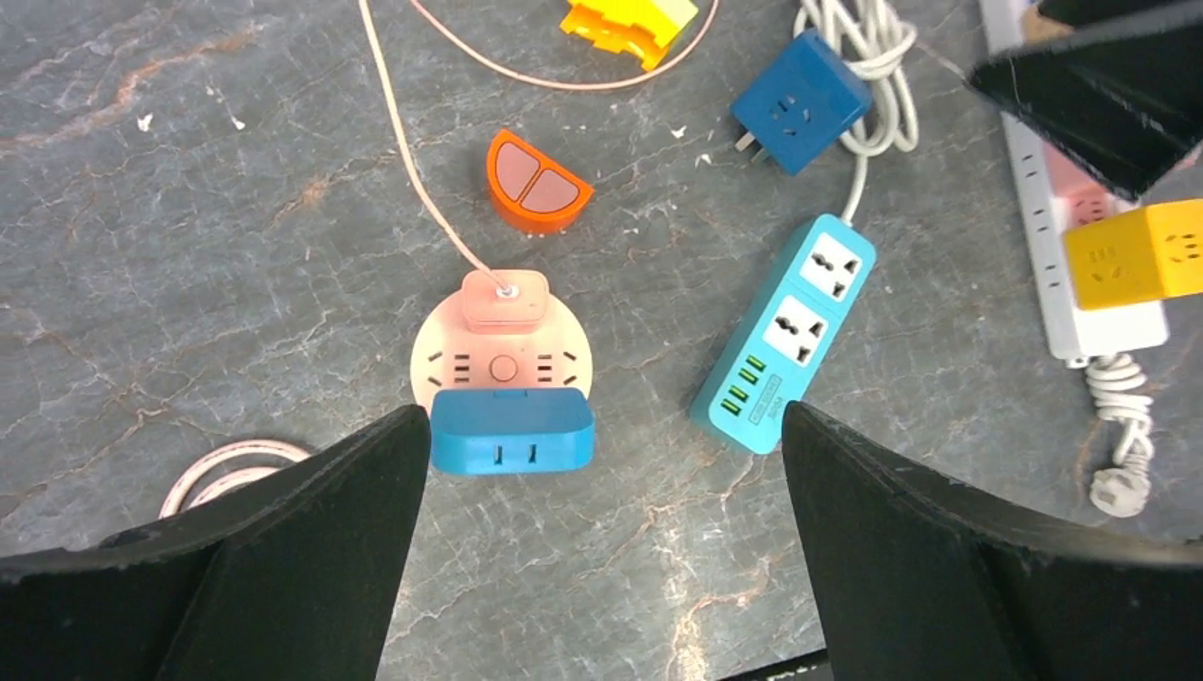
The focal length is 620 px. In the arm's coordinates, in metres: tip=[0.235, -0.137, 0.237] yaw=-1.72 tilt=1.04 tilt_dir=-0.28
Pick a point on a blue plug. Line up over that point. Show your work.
Blue plug: pixel (511, 432)
Where the gripper would land: (557, 424)
Offset right in the image ≈ -0.017 m
Offset up in the image ≈ -0.003 m
Image right, in the arm's axes = (cos(yaw), sin(yaw)) = (cos(-1.72), sin(-1.72)) = (-0.149, -0.989)
Image up, in the arm's axes = (-sin(yaw), cos(yaw)) = (0.989, -0.149)
Move = offset right * image right + offset up * image up = -0.017 * (-0.149, -0.989) + (-0.003) * (0.989, -0.149) = (0.000, 0.017) m
New position = tip + move = (0.235, -0.137) + (0.000, 0.017) = (0.235, -0.120) m
Distance to move = sqrt(0.000^2 + 0.017^2) = 0.017 m
Lined up before the move (within 0.02 m)? 0.017 < 0.02, so yes
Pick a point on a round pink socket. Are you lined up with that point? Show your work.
Round pink socket: pixel (500, 366)
Where the gripper would land: (557, 424)
Offset right in the image ≈ -0.018 m
Offset up in the image ≈ 0.034 m
Image right, in the arm's axes = (cos(yaw), sin(yaw)) = (cos(-1.72), sin(-1.72)) = (-0.149, -0.989)
Image up, in the arm's axes = (-sin(yaw), cos(yaw)) = (0.989, -0.149)
Move = offset right * image right + offset up * image up = -0.018 * (-0.149, -0.989) + 0.034 * (0.989, -0.149) = (0.036, 0.013) m
New position = tip + move = (0.235, -0.137) + (0.036, 0.013) = (0.271, -0.124) m
Distance to move = sqrt(0.036^2 + 0.013^2) = 0.038 m
Lined up (within 0.02 m)? 0.038 >= 0.02, so no
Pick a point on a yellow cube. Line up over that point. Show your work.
Yellow cube: pixel (1142, 253)
Where the gripper would land: (557, 424)
Offset right in the image ≈ 0.376 m
Offset up in the image ≈ 0.104 m
Image right, in the arm's axes = (cos(yaw), sin(yaw)) = (cos(-1.72), sin(-1.72)) = (-0.149, -0.989)
Image up, in the arm's axes = (-sin(yaw), cos(yaw)) = (0.989, -0.149)
Move = offset right * image right + offset up * image up = 0.376 * (-0.149, -0.989) + 0.104 * (0.989, -0.149) = (0.047, -0.387) m
New position = tip + move = (0.235, -0.137) + (0.047, -0.387) = (0.282, -0.524) m
Distance to move = sqrt(0.047^2 + (-0.387)^2) = 0.390 m
Lined up before the move (within 0.02 m)? 0.390 >= 0.02, so no
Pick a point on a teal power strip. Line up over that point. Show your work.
Teal power strip: pixel (783, 334)
Where the gripper would land: (557, 424)
Offset right in the image ≈ 0.153 m
Offset up in the image ≈ 0.055 m
Image right, in the arm's axes = (cos(yaw), sin(yaw)) = (cos(-1.72), sin(-1.72)) = (-0.149, -0.989)
Image up, in the arm's axes = (-sin(yaw), cos(yaw)) = (0.989, -0.149)
Move = offset right * image right + offset up * image up = 0.153 * (-0.149, -0.989) + 0.055 * (0.989, -0.149) = (0.032, -0.160) m
New position = tip + move = (0.235, -0.137) + (0.032, -0.160) = (0.267, -0.297) m
Distance to move = sqrt(0.032^2 + (-0.160)^2) = 0.163 m
Lined up before the move (within 0.02 m)? 0.163 >= 0.02, so no
